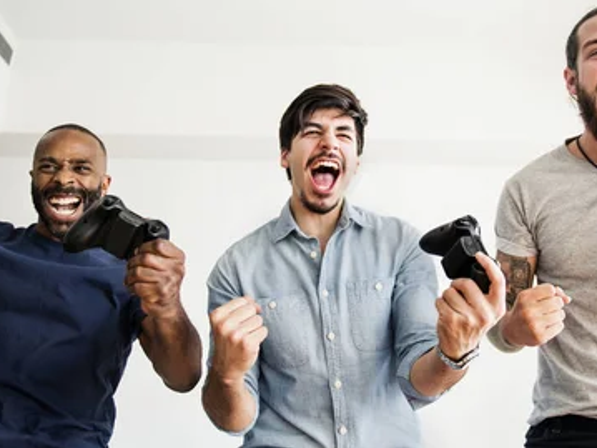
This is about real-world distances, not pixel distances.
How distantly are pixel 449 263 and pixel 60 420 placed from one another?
0.96 meters

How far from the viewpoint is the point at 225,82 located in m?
3.89

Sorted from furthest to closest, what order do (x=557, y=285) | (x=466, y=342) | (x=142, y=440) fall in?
(x=142, y=440) > (x=557, y=285) > (x=466, y=342)

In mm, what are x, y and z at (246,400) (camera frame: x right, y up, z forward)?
(-104, -355, 1447)

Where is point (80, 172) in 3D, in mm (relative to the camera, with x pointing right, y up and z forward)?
(-602, 143, 1983)

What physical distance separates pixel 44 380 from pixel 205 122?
7.69 feet

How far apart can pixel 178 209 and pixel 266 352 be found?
2538 millimetres

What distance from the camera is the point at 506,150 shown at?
383cm

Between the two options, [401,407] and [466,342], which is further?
[401,407]

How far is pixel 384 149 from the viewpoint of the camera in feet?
12.7

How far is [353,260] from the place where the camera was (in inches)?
66.3

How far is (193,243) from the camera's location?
4.01m

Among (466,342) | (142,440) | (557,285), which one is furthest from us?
(142,440)

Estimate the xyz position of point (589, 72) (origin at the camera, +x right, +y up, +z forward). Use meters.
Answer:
(0.67, 0.35, 1.61)

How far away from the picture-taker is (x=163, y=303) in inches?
59.9

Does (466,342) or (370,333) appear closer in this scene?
(466,342)

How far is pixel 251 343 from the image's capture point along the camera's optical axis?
1.33m

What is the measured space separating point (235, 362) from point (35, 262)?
69 centimetres

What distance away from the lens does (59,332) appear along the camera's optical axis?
1696mm

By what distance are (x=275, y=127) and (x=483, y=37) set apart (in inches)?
48.7

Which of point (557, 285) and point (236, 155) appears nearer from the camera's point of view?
point (557, 285)

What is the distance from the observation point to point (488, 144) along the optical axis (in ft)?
12.4

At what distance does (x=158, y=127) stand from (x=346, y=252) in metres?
2.36
